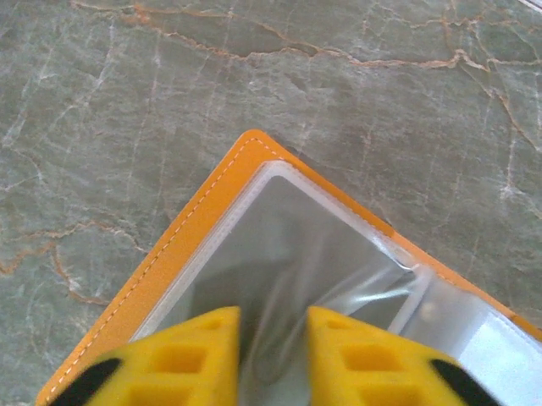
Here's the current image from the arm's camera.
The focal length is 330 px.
<question>The spot at pixel <250, 113> is less than 20 centimetres from camera, true? (yes/no)</question>
<answer>Yes</answer>
<question>Camera distance of the spot at pixel <236, 194>? I need it in centimetres. No need to be exact.</question>
<answer>About 11 centimetres.</answer>
<question>distance from camera to the spot at pixel <438, 266>? I need it in centimetres. No need to be exact.</question>
<answer>Close to 11 centimetres.</answer>
<question>Camera distance of the spot at pixel <295, 194>? I need it in centimetres. No need to be exact.</question>
<answer>Estimated at 11 centimetres.</answer>
<question>Say the depth of the spot at pixel <498, 378>. I need it in centimetres. No need to be exact.</question>
<answer>I'd say 9 centimetres.</answer>
<question>Work out how far the spot at pixel <309, 249> is from the camera's viewpoint. I need it in centimetres. No need to be exact.</question>
<answer>The spot at pixel <309, 249> sits about 10 centimetres away.</answer>
